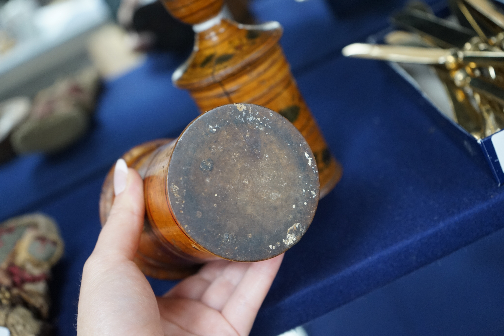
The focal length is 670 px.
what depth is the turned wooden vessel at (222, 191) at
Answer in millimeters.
About 316 millimeters.
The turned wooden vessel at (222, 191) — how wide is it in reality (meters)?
About 0.072 meters.
